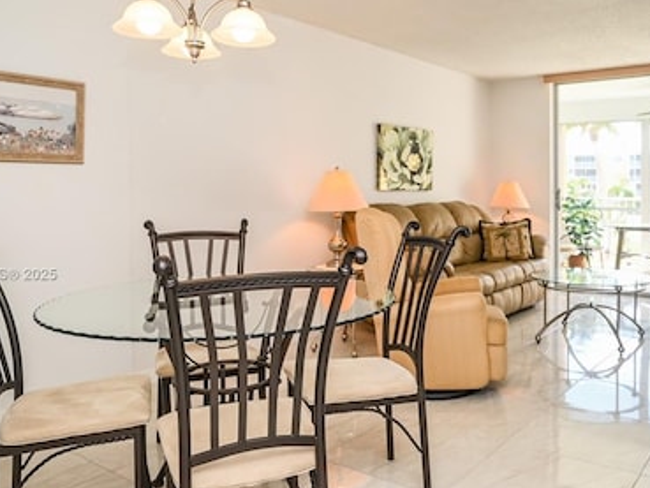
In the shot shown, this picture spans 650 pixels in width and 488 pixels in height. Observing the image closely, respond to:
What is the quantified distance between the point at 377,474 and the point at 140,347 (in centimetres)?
192

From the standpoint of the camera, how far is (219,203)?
429 cm

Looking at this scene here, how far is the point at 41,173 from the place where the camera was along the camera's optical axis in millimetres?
3398

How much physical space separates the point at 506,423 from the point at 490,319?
0.66 m

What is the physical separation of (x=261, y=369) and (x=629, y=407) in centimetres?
194

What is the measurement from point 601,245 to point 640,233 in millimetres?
477

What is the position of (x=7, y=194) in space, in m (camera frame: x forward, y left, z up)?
(3.28, 1.52, 0.23)

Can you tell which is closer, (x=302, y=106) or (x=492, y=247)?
(x=302, y=106)

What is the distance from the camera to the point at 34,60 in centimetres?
334

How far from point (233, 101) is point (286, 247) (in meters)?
1.11

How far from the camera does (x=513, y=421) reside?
3.02 metres

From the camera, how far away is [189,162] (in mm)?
4100

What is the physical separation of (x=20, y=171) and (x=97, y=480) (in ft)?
5.20

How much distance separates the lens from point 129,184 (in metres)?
3.79

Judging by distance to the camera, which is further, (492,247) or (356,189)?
(492,247)

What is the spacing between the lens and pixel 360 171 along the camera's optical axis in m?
5.45

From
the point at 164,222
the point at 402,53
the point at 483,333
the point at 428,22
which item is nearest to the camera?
the point at 483,333

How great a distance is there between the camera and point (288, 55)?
4749 mm

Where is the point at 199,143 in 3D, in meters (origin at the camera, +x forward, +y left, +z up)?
(4.16, 0.77, 0.63)

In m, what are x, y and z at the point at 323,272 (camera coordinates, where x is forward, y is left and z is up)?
(1.55, 0.00, -0.07)

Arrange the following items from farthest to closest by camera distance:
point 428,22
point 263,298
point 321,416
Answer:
point 428,22 > point 263,298 > point 321,416

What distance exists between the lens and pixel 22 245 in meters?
3.33

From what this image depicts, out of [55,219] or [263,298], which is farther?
[55,219]
